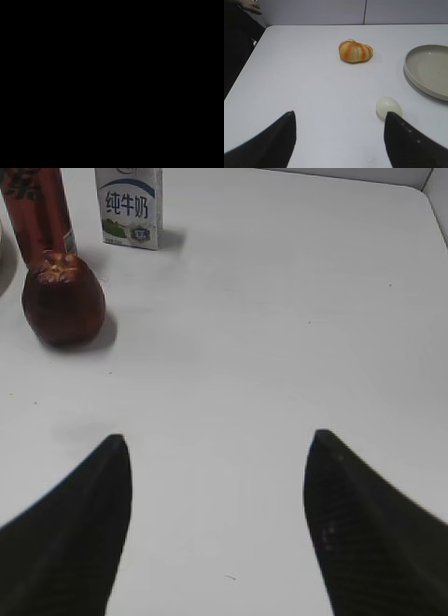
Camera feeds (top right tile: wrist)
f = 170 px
Distance (the surface at (434, 133), the surface at (364, 137)): 142 mm.
distance camera to the surface at (243, 20): 709 mm.
farther object (the surface at (308, 33) | the plate @ (423, 84)): The surface at (308, 33).
camera range to the egg @ (388, 106): 370 mm.
